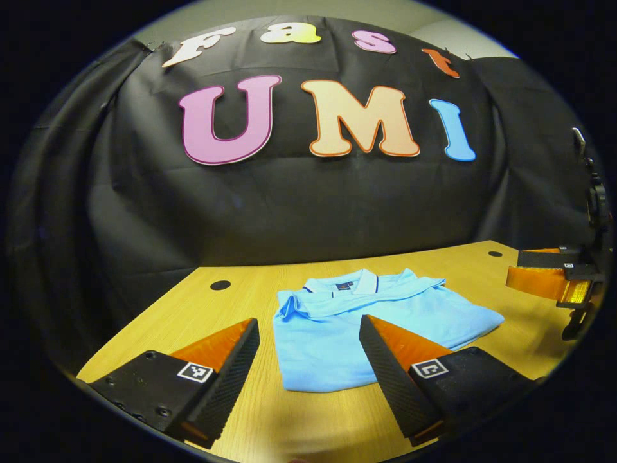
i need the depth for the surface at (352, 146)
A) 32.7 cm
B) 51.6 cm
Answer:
B
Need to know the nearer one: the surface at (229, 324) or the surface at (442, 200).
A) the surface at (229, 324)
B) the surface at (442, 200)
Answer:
A
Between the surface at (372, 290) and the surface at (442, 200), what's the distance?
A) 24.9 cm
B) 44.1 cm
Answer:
B
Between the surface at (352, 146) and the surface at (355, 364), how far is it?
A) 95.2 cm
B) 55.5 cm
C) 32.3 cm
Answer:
B
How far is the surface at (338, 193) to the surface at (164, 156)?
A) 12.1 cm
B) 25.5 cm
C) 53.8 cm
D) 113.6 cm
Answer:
C
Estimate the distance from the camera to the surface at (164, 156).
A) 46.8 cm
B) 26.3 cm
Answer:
A
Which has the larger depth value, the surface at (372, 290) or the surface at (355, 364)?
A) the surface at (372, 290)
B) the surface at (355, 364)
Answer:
A
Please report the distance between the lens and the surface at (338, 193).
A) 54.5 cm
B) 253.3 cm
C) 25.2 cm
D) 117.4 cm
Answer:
A
